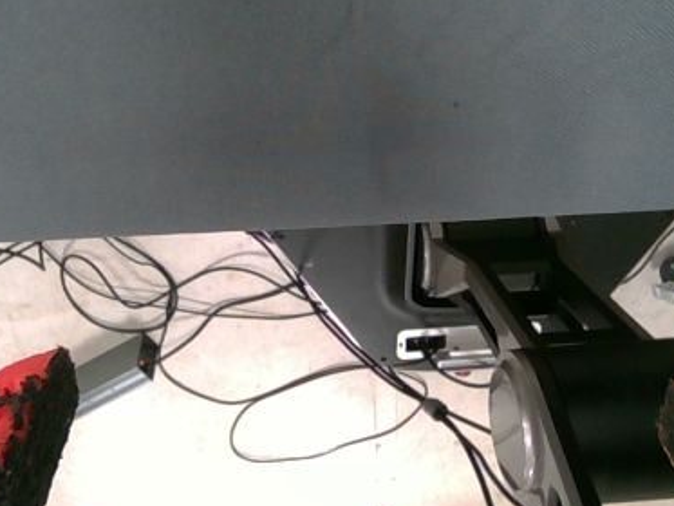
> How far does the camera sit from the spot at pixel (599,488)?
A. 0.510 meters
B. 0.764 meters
A
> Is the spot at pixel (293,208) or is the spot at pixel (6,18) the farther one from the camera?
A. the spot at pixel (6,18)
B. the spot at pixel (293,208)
B
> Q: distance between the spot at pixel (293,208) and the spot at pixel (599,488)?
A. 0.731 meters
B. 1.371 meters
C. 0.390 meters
C
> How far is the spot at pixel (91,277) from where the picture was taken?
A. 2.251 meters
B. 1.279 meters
B
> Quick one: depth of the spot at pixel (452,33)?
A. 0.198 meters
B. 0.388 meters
A
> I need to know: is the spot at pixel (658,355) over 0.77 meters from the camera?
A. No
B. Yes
A
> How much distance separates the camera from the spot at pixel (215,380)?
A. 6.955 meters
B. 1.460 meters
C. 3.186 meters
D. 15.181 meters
B
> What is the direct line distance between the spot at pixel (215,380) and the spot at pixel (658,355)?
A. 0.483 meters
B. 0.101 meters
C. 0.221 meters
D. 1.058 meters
D
